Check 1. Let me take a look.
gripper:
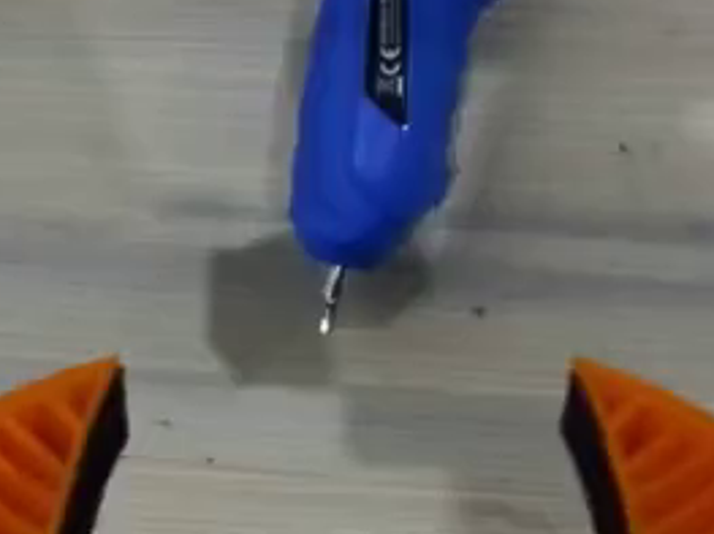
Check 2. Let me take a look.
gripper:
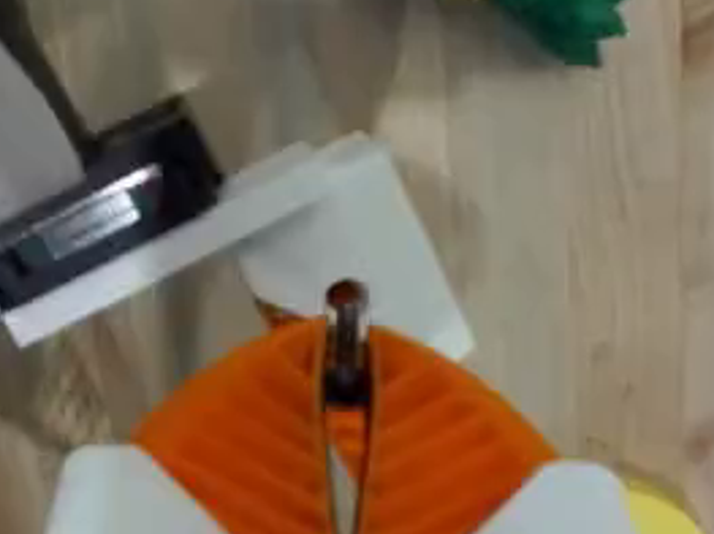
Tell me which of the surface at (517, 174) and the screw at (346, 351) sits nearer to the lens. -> screw at (346, 351)
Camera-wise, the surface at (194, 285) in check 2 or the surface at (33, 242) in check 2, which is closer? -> surface at (33, 242) in check 2
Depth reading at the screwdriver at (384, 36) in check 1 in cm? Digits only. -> 28.7
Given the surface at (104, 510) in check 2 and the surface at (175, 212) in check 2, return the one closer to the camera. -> surface at (104, 510) in check 2
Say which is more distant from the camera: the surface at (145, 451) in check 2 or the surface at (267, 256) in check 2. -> surface at (267, 256) in check 2
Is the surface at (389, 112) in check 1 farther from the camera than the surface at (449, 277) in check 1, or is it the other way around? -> surface at (449, 277) in check 1
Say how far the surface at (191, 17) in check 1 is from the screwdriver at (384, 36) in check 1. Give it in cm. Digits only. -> 7.7
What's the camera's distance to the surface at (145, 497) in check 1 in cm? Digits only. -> 36.8
